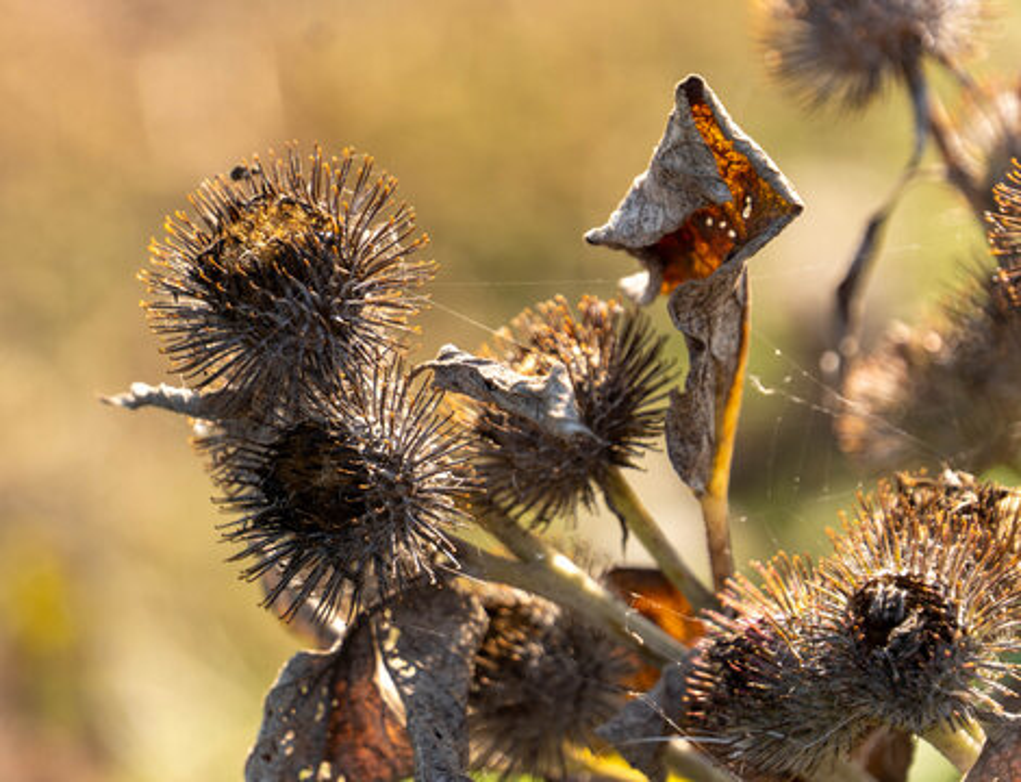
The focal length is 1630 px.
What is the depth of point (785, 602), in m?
0.164
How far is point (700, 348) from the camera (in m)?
0.167
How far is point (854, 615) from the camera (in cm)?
15.6
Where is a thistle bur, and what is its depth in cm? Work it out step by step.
Pixel: (285, 279)
Edges: (168, 352), (405, 205)
Apparent size = sqrt((405 - 168)**2 + (352 - 205)**2) = 279 px
Real size ~ 3.0 cm
Depth = focal length * real size / apparent size = 1630 * 3.0 / 279 = 17.5 cm
